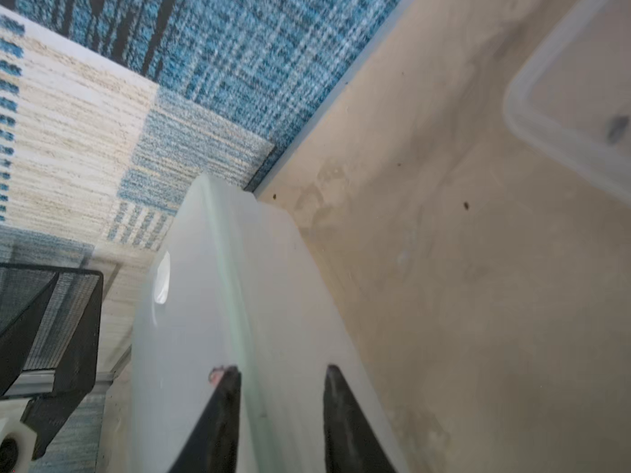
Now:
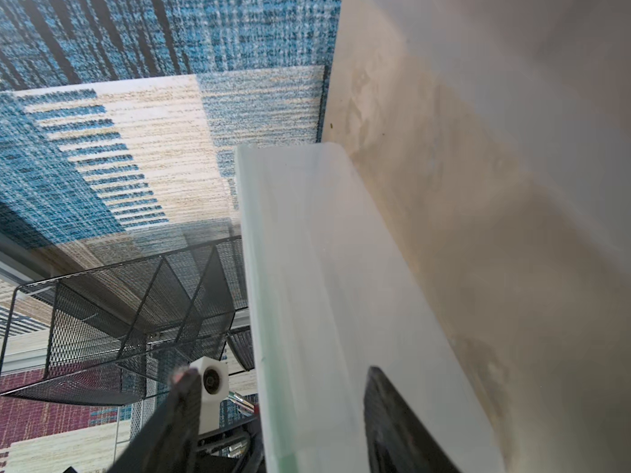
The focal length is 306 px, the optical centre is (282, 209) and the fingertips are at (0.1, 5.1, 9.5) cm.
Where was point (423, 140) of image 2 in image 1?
[396, 238]
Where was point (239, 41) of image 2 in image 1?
[219, 85]
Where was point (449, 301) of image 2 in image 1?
[394, 375]
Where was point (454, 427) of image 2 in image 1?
out of view
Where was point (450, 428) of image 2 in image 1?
out of view
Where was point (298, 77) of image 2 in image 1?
[249, 142]
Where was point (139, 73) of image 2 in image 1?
[99, 48]
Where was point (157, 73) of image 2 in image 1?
[119, 61]
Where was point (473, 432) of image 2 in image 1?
out of view
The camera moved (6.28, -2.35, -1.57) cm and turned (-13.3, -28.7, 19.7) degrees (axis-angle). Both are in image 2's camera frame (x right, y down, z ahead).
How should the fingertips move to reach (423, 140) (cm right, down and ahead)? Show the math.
Same point in image 1: (396, 238)
Lens distortion: small
Corrected for the turn = (396, 238) rotated by (13.3, 28.7, -19.7) degrees = (630, 69)
Disparity in x = 630 - 423 = 207 px
Pixels from centre = 630 - 282 = 348 px
Depth = (focal length · move right - pixels from centre · move ahead) / disparity = (306 · 6.28 - 348 · (-1.57)) / 207 = (1921.68 - (-546.36)) / 207 = 2468.04 / 207 = 11.9 cm
Right of the camera ≈ 5.5 cm
Down from the camera ≈ -2.5 cm
From the fingertips = (right, down, depth) - fingertips = (5.5, -2.5, 11.9) - (0.1, 5.1, 9.5) = (5.4, -7.6, 2.4) cm
Would the fingertips close on that exact spot? no
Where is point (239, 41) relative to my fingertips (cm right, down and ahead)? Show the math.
Same point in image 1: (219, 85)
Lens distortion: small
Corrected for the turn = (219, 85) rotated by (13.3, 28.7, -19.7) degrees = (318, 0)
Disparity in x = 318 - 239 = 79 px
Pixels from centre = 318 - 282 = 36 px
Depth = (focal length · move right - pixels from centre · move ahead) / disparity = (306 · 6.28 - 36 · (-1.57)) / 79 = (1921.68 - (-56.52)) / 79 = 1978.2 / 79 = 25.0 cm
Right of the camera ≈ -3.5 cm
Down from the camera ≈ -12.7 cm
From the fingertips = (right, down, depth) - fingertips = (-3.5, -12.7, 25.0) - (0.1, 5.1, 9.5) = (-3.6, -17.8, 15.5) cm
Would the fingertips close on that exact spot? no
